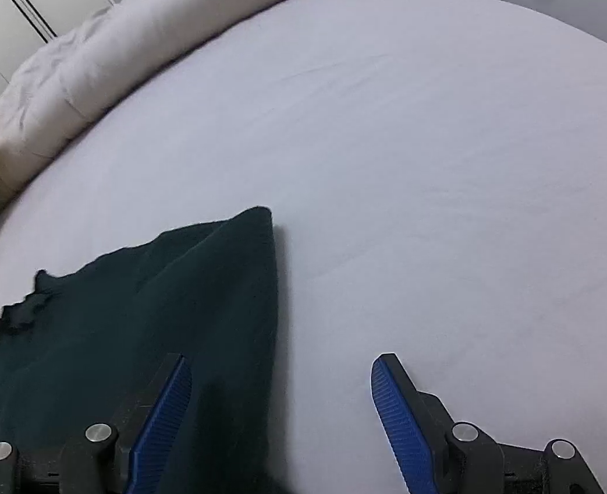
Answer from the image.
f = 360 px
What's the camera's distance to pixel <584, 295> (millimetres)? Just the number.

123

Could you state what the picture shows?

The picture shows a gripper with blue-padded fingers positioned over a white sheet, on which a dark green piece of fabric is lying.

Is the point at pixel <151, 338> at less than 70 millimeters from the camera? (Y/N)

N

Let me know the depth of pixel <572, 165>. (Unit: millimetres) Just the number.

159

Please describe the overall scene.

A dark green piece of fabric, possibly a garment, lies on a surface covered with a smooth white sheet. A thick, pale, padded roll of fabric runs across the upper left. Two black gripper fingers with blue ribbed pads extend into view from the bottom edge.

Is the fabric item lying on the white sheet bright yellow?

No, it is dark green.

